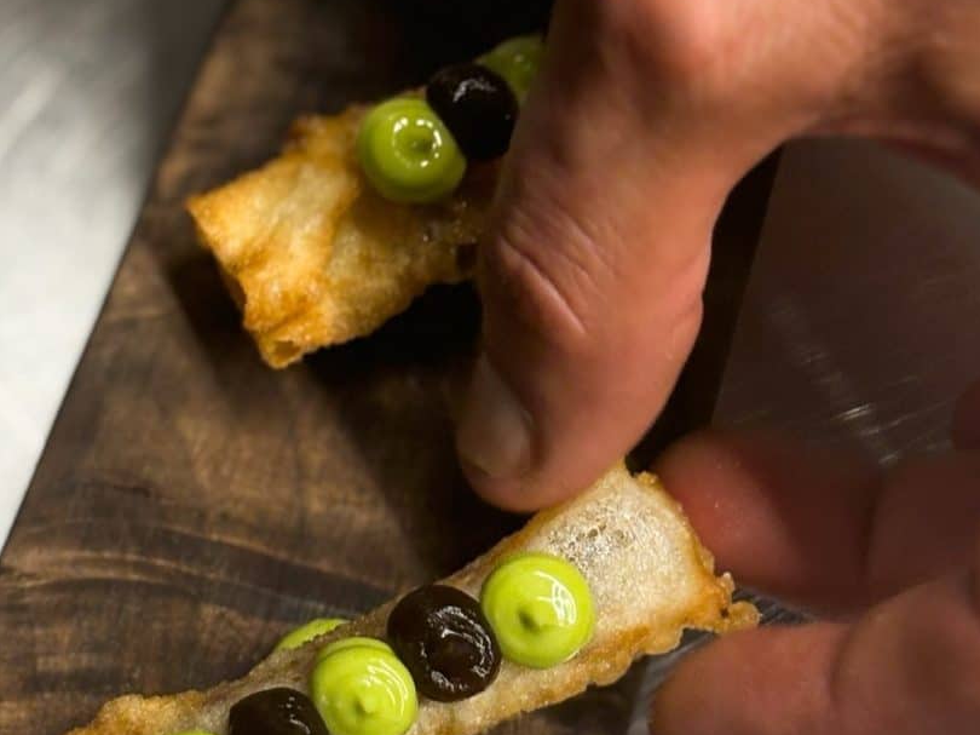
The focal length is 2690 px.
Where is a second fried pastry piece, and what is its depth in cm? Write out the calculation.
Pixel: (329, 241)
Edges: (206, 247), (480, 224)
Size in pixels = sqrt((480 - 206)**2 + (247 - 224)**2) = 275 px
Real size ~ 3.4 cm
Distance from the camera = focal length * real size / size in pixels = 2690 * 3.4 / 275 = 33.3 cm
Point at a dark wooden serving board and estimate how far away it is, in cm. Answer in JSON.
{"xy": [295, 528], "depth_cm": 33.1}
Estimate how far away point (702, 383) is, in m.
0.338
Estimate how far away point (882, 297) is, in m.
0.378
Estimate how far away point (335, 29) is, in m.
0.358
